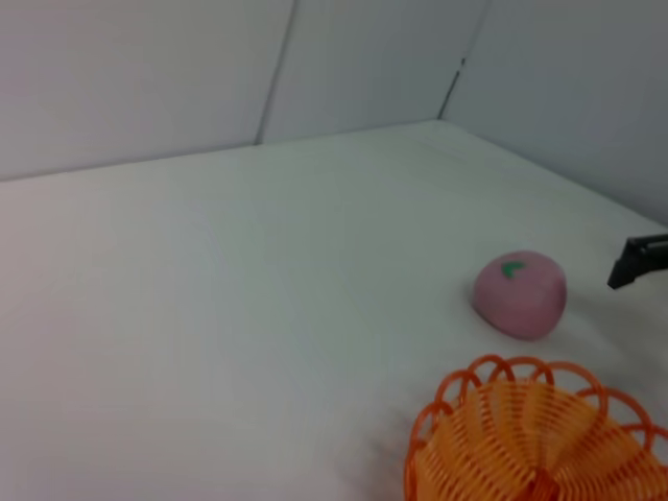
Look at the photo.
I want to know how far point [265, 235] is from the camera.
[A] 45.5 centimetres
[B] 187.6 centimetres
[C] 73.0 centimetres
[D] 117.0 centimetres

[A] 45.5 centimetres

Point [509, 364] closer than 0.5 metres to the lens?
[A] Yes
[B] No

[A] Yes

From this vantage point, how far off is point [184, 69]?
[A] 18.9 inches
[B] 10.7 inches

[A] 18.9 inches

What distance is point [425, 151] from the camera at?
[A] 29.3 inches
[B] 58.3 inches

[A] 29.3 inches

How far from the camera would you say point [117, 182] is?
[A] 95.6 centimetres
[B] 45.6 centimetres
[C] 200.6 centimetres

[B] 45.6 centimetres

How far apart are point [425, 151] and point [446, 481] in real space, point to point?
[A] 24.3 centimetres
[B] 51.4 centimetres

[B] 51.4 centimetres

